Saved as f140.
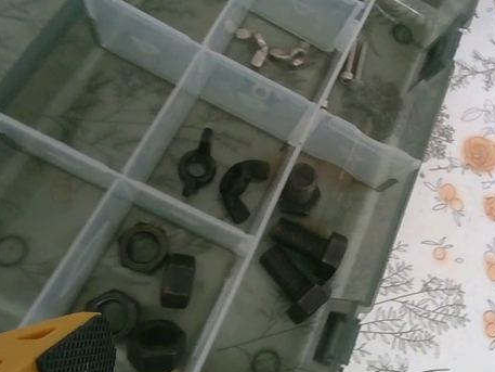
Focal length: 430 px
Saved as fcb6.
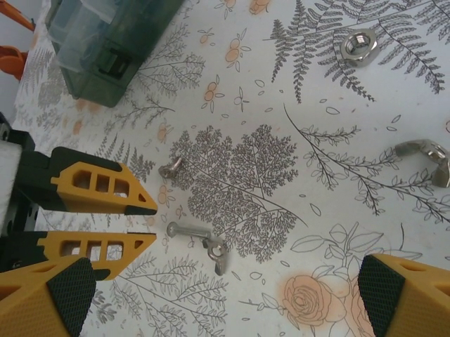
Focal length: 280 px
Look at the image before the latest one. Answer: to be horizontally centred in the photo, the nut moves right.
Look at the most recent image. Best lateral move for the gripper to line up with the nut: right.
